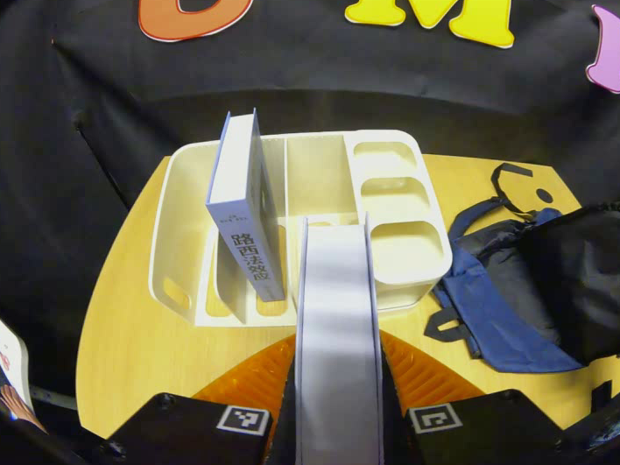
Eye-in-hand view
Of the two, the wooden worktop seen at x=144, y=358 and pixel x=174, y=104, the farther is pixel x=174, y=104.
Of the white bookshelf seen at x=188, y=253 and pixel x=449, y=257, the camera is farther from the white bookshelf seen at x=188, y=253.
In this image, the depth of the white book seen at x=337, y=341 is roughly 108 millimetres.
Seen from the camera, pixel x=411, y=147 lies at a depth of 350 millimetres.
The distance from the camera to pixel x=484, y=208 is 484 millimetres.
Depth comparison of pixel x=136, y=278 and pixel x=150, y=189: the farther is pixel x=150, y=189.
The camera sees pixel x=485, y=39 at a depth of 329 millimetres.
